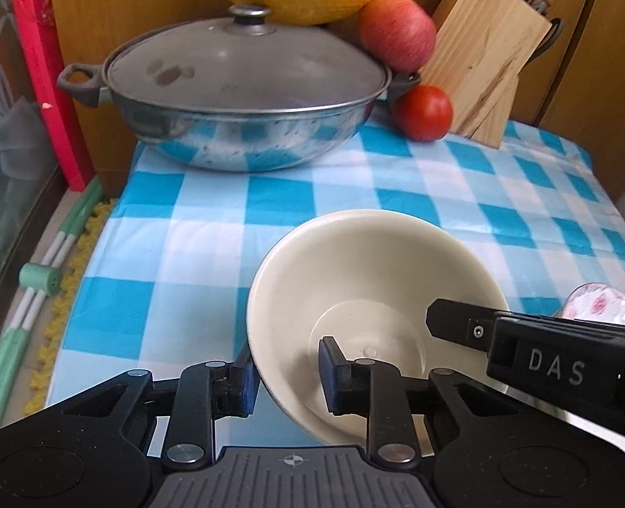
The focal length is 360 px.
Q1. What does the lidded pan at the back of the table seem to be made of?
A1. It seems to be made of shiny metal.

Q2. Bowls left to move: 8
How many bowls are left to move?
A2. 8 bowls

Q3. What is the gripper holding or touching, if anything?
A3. A cream-coloured bowl

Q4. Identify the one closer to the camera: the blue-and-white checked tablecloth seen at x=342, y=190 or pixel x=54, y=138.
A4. the blue-and-white checked tablecloth seen at x=342, y=190

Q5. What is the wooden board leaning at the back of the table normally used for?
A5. It is normally used as a surface for cutting food.

